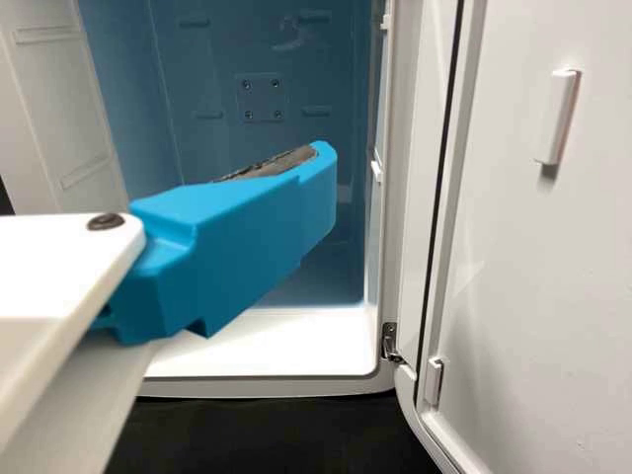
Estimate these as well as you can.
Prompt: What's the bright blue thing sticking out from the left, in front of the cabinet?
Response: A gripper finger

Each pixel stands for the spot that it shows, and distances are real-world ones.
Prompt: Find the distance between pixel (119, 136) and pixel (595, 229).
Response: 343 millimetres

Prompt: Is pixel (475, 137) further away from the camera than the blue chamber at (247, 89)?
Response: no

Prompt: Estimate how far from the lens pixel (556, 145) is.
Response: 165 millimetres

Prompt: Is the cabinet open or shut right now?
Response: Open

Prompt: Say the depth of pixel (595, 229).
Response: 159 millimetres

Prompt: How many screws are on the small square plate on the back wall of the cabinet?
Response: Four

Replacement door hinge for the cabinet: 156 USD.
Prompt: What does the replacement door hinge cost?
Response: The replacement door hinge costs 156 USD.

